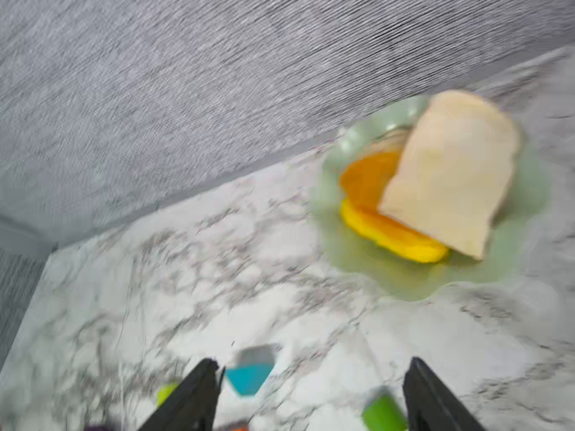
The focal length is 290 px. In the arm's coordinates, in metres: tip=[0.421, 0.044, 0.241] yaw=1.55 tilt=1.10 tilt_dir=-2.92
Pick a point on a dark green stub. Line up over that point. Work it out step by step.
Dark green stub: at (383, 420)
Going straight down, the gripper lands at: (420, 406)
Error right in the picture ≈ -0.033 m
Error up in the picture ≈ -0.011 m
Picture right, in the arm's axes = (cos(yaw), sin(yaw)) = (cos(1.55), sin(1.55)) = (0.021, 1.000)
Picture up, in the arm's axes = (-sin(yaw), cos(yaw)) = (-1.000, 0.021)
Move = error right × picture right + error up × picture up = -0.033 × (0.021, 1.000) + (-0.011) × (-1.000, 0.021) = (0.010, -0.033) m
Goal = tip + move = (0.421, 0.044) + (0.010, -0.033) = (0.431, 0.011) m
Length of the move = √(0.010² + (-0.033)²) = 0.034 m
Lined up already (within 0.02 m)? 0.034 ≥ 0.02, so no
